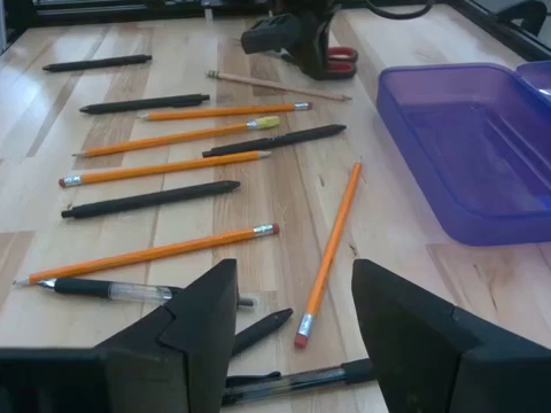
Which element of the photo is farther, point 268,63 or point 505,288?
point 268,63

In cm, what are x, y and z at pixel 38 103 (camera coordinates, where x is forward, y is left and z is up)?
(42.1, 27.6, 12.0)

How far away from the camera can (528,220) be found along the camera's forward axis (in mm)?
247

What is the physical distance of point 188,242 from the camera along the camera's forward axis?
26.7 centimetres

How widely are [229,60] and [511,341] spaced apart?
50.1cm

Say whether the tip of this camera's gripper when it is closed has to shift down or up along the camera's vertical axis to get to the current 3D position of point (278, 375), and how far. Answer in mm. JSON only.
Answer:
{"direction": "down", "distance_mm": 74}

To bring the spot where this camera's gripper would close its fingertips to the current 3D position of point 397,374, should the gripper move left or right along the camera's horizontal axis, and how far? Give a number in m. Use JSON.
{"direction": "right", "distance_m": 0.020}

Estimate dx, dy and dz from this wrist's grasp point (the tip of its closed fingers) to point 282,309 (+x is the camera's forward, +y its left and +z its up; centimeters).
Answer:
(12.5, 0.2, -4.5)

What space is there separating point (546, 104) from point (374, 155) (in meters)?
0.16

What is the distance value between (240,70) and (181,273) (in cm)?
31.5

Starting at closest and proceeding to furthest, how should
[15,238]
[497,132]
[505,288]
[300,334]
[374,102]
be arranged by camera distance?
[300,334]
[505,288]
[15,238]
[497,132]
[374,102]

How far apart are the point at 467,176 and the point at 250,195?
0.19m

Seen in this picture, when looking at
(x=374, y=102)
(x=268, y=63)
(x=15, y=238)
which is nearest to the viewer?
(x=15, y=238)

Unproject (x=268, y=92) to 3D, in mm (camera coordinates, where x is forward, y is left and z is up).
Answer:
(437, 9, 134)

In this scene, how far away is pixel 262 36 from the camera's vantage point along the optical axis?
38.2cm

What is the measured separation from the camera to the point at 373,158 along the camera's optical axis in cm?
34.5

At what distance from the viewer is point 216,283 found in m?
0.09

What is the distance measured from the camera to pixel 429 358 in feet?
0.22

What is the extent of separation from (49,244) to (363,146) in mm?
280

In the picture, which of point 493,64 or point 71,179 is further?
point 493,64

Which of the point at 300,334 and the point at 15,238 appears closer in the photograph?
the point at 300,334

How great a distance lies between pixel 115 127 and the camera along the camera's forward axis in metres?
0.38

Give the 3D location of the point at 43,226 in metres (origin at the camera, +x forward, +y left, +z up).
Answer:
(0.283, 0.182, -0.016)

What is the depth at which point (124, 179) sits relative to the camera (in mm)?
324

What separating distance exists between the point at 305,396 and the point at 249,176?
0.610 ft

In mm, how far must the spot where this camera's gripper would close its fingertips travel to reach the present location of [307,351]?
124

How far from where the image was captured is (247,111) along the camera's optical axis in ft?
1.31
